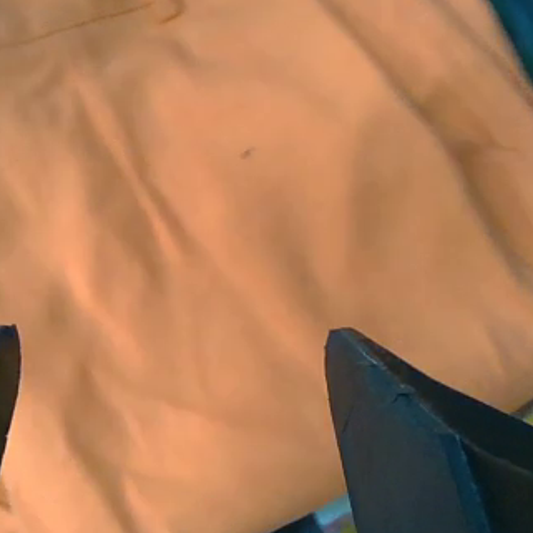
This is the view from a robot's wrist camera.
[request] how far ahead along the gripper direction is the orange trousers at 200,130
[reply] ~136 mm.
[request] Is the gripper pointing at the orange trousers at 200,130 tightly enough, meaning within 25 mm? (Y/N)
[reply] N.
